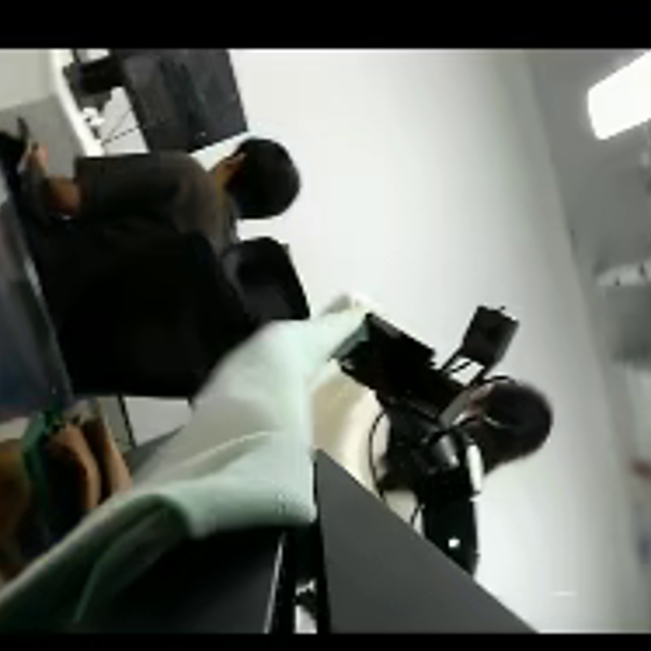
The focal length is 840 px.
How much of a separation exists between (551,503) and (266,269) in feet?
13.26

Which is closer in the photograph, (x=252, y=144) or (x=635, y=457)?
(x=252, y=144)

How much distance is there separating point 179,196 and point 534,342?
3.60 metres

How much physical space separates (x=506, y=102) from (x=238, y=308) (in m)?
3.69

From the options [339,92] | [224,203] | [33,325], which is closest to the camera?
[33,325]

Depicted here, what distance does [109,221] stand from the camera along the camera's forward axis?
6.421ft

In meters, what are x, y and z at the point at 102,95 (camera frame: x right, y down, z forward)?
(-0.748, -0.772, 2.810)

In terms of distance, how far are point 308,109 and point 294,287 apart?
3205 mm

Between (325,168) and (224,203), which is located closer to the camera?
(224,203)

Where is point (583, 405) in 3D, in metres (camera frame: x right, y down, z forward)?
(1.616, 0.504, 5.281)

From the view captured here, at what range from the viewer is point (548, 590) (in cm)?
543.5

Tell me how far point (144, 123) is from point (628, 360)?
11.827 ft

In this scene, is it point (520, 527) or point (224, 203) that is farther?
point (520, 527)

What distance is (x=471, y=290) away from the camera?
16.683 feet

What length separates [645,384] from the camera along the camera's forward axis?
504.6cm

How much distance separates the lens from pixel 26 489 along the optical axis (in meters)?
0.95

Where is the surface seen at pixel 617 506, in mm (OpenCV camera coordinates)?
(1890, 1173, 5424)

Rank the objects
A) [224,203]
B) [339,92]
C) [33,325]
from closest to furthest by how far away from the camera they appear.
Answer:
[33,325] → [224,203] → [339,92]

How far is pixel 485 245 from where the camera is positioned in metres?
5.07

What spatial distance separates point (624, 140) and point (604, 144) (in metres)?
0.14

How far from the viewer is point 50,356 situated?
47.47 inches

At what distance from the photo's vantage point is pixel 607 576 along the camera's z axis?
549.8 centimetres

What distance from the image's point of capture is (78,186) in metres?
1.92
